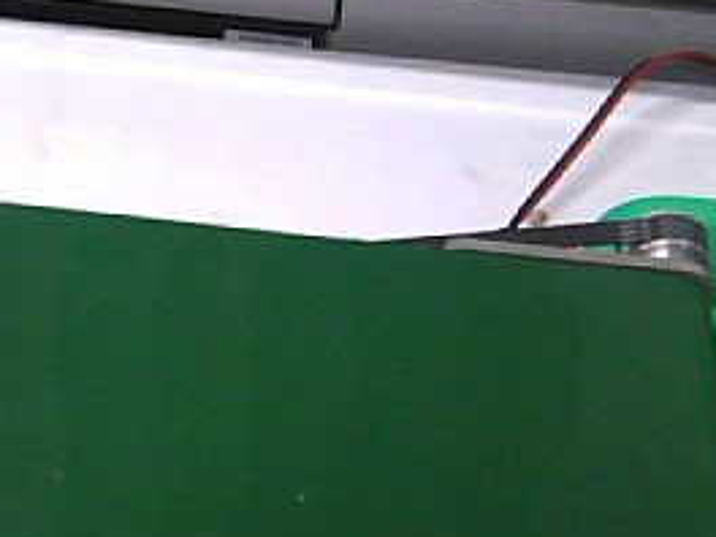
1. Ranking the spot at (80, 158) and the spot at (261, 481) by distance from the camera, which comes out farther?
spot at (80, 158)
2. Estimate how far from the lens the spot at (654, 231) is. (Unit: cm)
42.5
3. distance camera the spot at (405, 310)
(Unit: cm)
39.0
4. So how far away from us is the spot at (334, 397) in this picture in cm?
36.4
